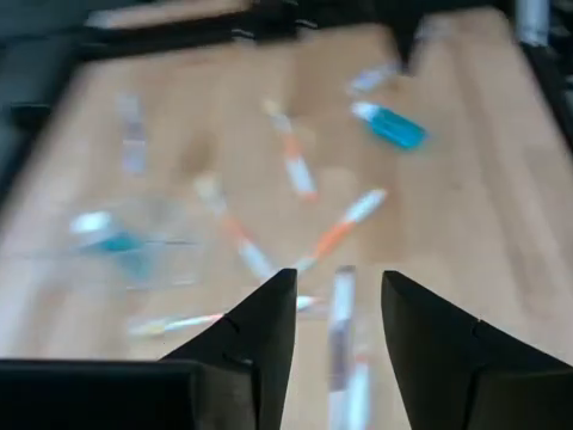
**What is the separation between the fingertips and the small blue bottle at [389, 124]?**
Approximately 41cm.

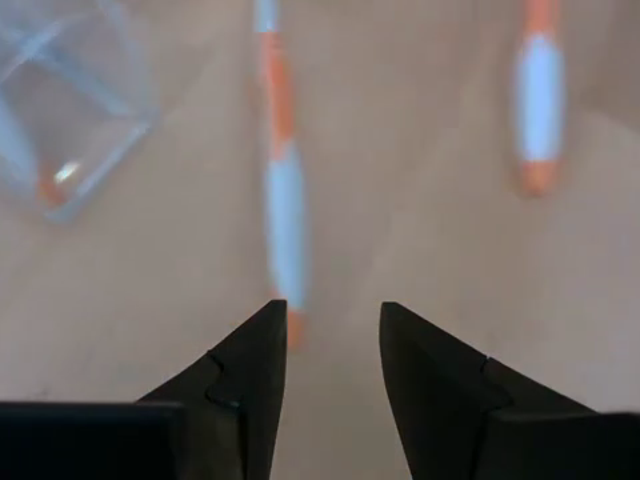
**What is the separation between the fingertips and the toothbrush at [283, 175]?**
Approximately 6cm.

